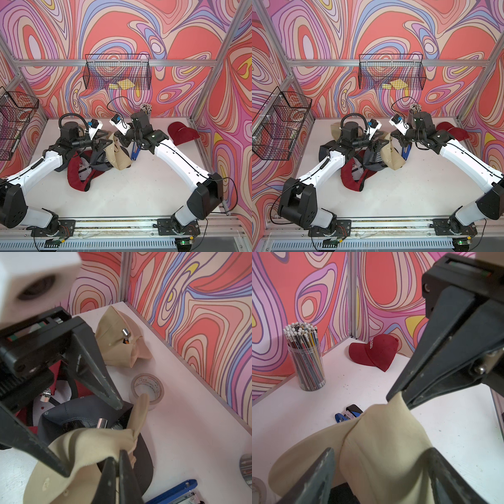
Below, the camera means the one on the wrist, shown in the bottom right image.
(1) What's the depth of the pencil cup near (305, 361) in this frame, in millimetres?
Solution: 404 mm
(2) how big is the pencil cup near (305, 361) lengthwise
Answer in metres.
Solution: 0.200 m
